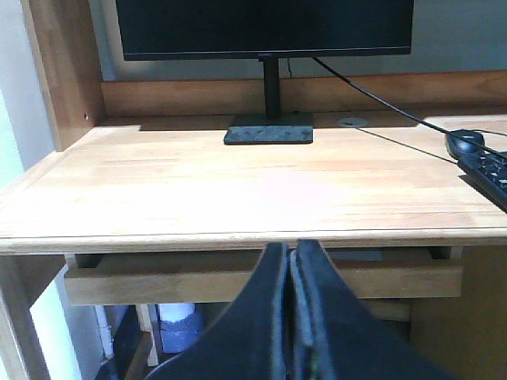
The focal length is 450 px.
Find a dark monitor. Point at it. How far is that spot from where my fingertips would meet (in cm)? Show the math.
Where the fingertips would meet: at (293, 272), depth ≈ 12.0 cm
Dark monitor: at (266, 10), depth ≈ 81.4 cm
Forward = object depth − fingertip depth = 81.4 − 12.0 = 69.4 cm
Right of the fingertips ≈ -4.8 cm
Down from the fingertips ≈ -30.1 cm
Distance = √(forward² + right² + down²) = √(69.4² + (-4.8)² + (-30.1)²) = 75.8 cm
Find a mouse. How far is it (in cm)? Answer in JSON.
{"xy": [458, 148], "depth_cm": 76.2}
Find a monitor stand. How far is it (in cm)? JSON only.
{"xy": [269, 128], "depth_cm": 91.6}
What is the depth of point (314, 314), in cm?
8.0
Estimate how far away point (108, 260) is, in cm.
61.0
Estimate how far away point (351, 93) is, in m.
1.026
